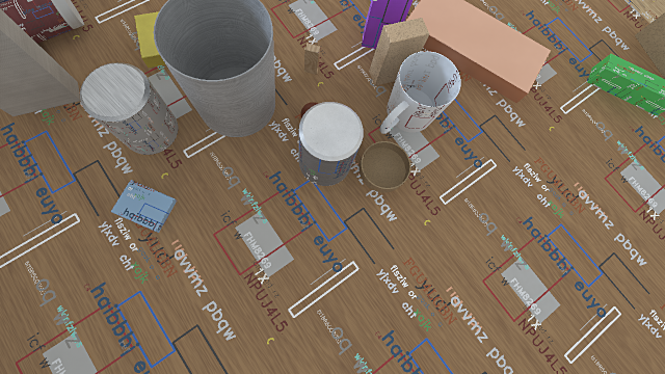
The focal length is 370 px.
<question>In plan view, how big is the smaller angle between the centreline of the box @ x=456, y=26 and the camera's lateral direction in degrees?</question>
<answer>33</answer>
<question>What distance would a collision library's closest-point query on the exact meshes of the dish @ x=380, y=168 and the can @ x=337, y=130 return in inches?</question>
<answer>0.5</answer>
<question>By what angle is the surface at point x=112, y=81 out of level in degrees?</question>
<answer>0</answer>
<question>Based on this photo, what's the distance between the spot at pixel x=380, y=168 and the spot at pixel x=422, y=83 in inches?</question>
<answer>5.7</answer>
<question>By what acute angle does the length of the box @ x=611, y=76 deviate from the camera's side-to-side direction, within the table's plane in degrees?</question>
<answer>27</answer>
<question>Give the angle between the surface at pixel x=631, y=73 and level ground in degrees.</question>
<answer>1</answer>
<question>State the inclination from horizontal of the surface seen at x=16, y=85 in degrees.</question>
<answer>90</answer>
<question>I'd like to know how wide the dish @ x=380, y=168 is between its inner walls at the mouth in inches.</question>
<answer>2.6</answer>
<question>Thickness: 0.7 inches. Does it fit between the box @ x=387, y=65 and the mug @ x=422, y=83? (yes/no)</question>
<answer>no</answer>
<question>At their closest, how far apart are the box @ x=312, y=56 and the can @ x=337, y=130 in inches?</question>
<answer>4.0</answer>
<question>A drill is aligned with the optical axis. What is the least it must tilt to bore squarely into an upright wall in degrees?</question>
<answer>73</answer>
